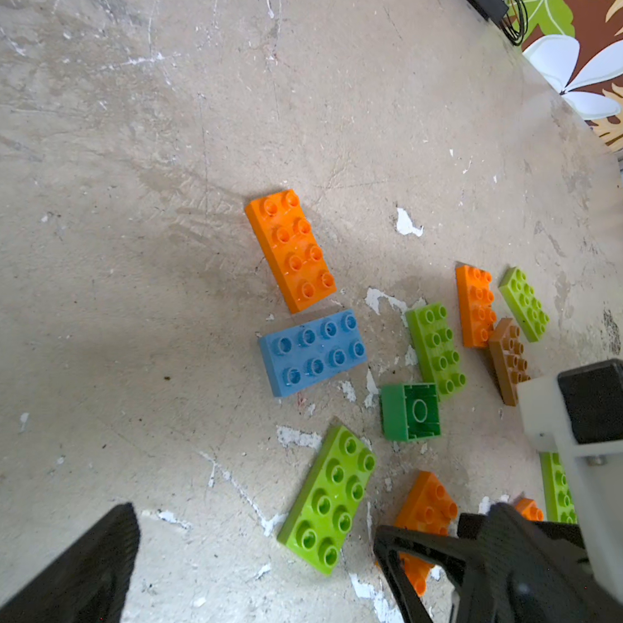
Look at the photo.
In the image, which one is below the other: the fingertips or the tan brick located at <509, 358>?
the fingertips
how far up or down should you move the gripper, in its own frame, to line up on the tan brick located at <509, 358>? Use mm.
78 down
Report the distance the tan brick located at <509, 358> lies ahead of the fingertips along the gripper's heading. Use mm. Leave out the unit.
191
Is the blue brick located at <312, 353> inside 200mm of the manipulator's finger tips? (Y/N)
Y
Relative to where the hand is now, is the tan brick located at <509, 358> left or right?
right
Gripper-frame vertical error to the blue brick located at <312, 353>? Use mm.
25 down
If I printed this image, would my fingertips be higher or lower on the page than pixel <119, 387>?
lower
